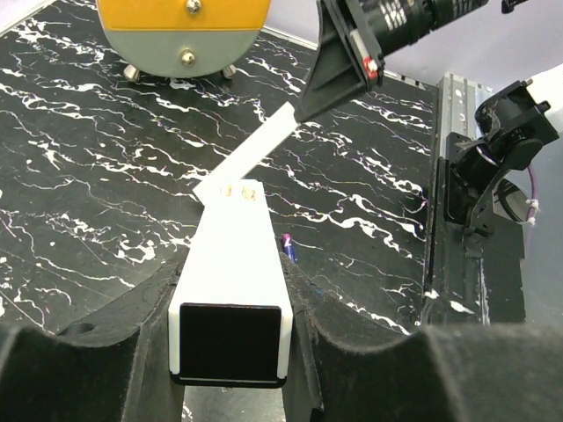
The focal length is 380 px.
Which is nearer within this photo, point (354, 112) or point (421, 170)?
point (421, 170)

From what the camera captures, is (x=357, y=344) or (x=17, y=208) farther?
(x=17, y=208)

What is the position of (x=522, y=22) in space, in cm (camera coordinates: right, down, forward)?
(41.4, -32.7, 70.6)

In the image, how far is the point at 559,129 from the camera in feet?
1.631

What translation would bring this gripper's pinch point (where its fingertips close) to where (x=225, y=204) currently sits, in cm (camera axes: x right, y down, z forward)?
(-0.6, -2.2, 2.1)

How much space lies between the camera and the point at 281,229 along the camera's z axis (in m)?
0.473

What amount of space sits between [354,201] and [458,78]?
444 millimetres

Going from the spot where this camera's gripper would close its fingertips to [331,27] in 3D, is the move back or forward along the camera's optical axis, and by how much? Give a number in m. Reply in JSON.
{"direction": "forward", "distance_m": 0.236}

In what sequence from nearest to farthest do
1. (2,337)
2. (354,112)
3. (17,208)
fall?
1. (2,337)
2. (17,208)
3. (354,112)

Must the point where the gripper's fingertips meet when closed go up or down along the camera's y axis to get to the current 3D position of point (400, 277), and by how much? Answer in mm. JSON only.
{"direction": "down", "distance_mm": 62}

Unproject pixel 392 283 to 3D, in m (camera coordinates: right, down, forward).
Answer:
(0.132, 0.087, 0.471)

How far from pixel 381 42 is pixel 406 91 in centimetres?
39.1

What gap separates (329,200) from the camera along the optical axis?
524 millimetres

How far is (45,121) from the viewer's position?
1.559 feet

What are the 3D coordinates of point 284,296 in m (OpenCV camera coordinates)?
(0.001, 0.021, 0.094)

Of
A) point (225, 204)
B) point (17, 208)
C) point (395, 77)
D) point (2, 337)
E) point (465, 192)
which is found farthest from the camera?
point (395, 77)

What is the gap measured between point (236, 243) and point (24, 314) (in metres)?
0.324

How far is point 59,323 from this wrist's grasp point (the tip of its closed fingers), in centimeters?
28.6

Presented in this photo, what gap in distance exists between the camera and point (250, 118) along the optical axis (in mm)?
581

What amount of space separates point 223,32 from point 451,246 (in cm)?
42.9

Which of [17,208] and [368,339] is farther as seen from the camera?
[17,208]

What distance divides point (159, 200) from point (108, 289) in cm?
12.6

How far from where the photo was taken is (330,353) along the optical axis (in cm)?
6.6

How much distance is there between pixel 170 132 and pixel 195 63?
0.116 meters

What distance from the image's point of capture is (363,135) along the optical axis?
624mm

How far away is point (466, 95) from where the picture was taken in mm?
770

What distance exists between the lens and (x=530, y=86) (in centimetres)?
50.1
